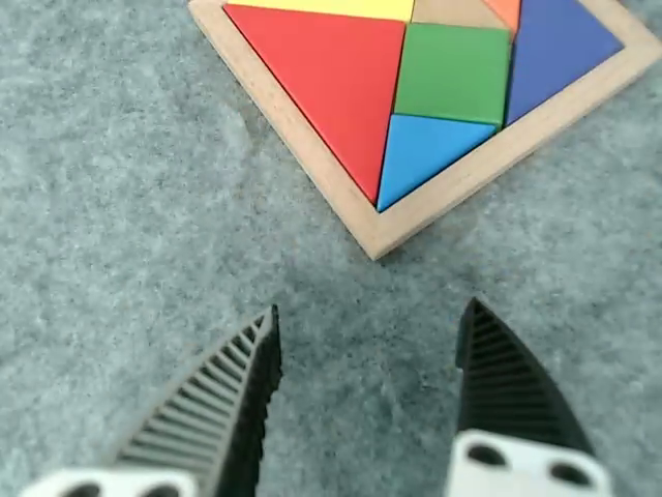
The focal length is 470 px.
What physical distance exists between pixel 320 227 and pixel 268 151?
35mm

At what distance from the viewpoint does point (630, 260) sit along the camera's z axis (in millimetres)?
151

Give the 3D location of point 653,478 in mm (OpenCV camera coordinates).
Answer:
(95, 68, 136)

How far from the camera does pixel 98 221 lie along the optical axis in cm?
17.0

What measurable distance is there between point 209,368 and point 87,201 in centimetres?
10.5

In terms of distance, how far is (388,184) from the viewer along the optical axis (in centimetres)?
15.4

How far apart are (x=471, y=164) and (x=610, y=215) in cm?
4.9

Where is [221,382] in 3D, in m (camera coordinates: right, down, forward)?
(-0.023, 0.028, 0.098)

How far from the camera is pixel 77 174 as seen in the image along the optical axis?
17.5cm

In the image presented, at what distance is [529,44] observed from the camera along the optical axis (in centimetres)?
16.4

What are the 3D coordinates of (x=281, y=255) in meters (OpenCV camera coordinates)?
(-0.017, 0.002, 0.161)

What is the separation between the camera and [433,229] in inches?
6.26

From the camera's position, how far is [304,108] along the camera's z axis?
0.163 metres

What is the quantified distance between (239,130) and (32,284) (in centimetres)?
9.2

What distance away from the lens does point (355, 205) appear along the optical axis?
15.5 centimetres

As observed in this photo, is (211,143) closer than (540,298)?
No

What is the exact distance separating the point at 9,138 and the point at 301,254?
0.124 m

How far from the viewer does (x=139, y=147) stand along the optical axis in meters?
0.175

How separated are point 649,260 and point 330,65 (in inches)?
4.89
